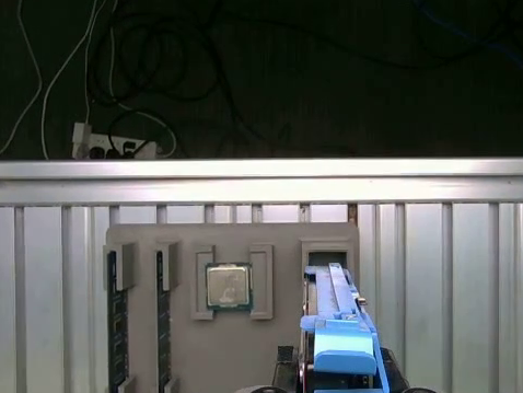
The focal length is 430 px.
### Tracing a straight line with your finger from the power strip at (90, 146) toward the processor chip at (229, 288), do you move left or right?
right

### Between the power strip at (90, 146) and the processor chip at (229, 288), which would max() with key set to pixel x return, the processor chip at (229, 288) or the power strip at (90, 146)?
the processor chip

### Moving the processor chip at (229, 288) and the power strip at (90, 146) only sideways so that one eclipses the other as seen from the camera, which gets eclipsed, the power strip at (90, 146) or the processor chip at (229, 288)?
the power strip

